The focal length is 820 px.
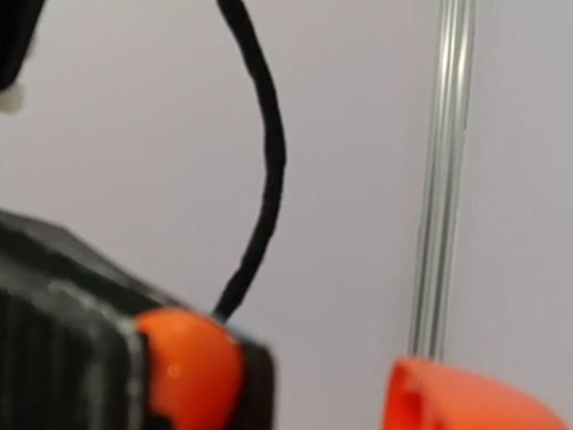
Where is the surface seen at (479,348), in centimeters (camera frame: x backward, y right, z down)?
(-91.9, 22.1, 15.3)

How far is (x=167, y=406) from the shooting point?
0.074m

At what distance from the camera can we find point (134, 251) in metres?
0.801

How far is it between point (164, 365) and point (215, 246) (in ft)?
2.533

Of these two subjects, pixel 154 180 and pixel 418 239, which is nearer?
pixel 154 180

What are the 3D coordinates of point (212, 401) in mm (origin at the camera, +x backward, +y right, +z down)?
(-80, -7, 19)

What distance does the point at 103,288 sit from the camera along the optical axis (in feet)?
0.343

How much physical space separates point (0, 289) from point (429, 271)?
2.996 ft

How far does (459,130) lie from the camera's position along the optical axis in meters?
0.963

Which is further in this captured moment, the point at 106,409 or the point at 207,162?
the point at 207,162

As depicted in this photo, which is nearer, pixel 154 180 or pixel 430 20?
pixel 154 180

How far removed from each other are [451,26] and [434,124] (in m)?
0.120

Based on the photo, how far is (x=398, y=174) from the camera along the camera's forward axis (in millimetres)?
956

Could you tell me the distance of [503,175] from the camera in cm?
90.3

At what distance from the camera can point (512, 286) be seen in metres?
0.879

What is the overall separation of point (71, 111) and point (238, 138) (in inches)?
7.01

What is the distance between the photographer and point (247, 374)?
84 millimetres
